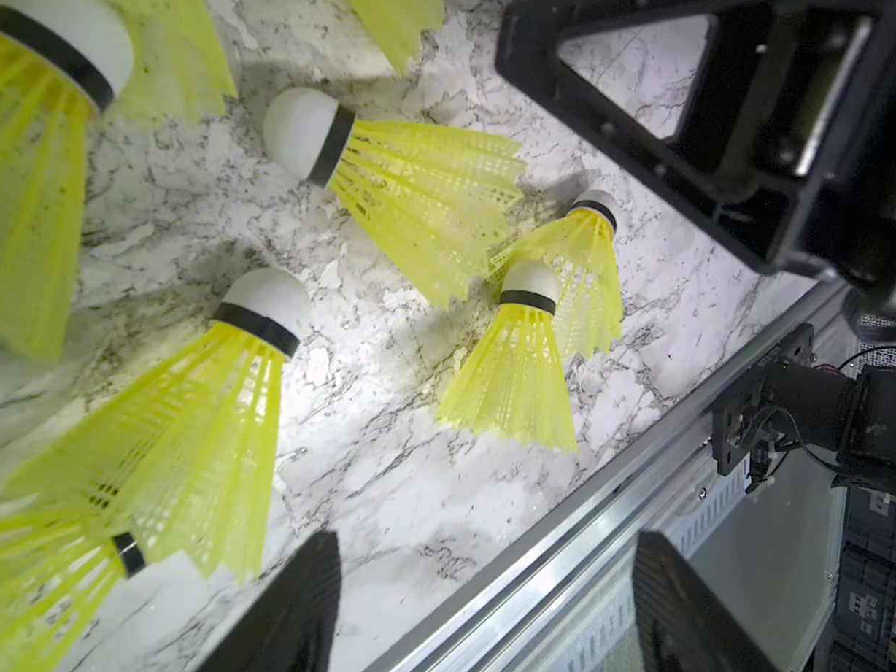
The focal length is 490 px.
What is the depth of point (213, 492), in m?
0.120
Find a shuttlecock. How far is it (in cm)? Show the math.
Position in the image: (505, 395)
Endpoints: (505, 437), (542, 263)
Size in the image = √((542 − 505)² + (437 − 263)²) = 178 px
True size ≈ 7.3 cm
Depth = focal length × true size ÷ size in the image = 490 × 7.3 ÷ 178 = 20.1 cm
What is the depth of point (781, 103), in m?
0.100
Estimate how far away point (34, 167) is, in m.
0.098
